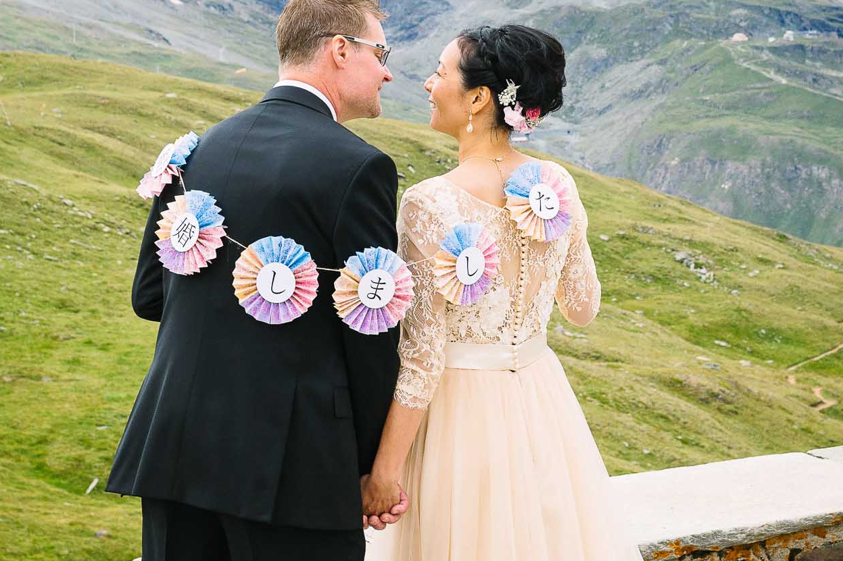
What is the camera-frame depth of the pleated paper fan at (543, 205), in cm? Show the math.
Opposite edges: (538, 160), (538, 240)
Physical size across the line of sight ≈ 31.0 cm
Apparent size = 240 - 160 = 80 px
Focal length ≈ 1220 px
Depth = focal length · physical size / apparent size = 1220 · 31.0 / 80 = 472.8 cm
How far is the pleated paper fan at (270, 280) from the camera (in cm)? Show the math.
Opposite edges: (275, 236), (275, 324)
Physical size across the line of sight ≈ 30.1 cm
Apparent size = 324 - 236 = 88 px
Depth = focal length · physical size / apparent size = 1220 · 30.1 / 88 = 417.3 cm
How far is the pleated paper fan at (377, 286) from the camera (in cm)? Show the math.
Opposite edges: (372, 247), (371, 336)
Physical size across the line of sight ≈ 30.4 cm
Apparent size = √((372 - 371)² + (336 - 247)²) = 89 px
Depth = focal length · physical size / apparent size = 1220 · 30.4 / 89 = 416.7 cm
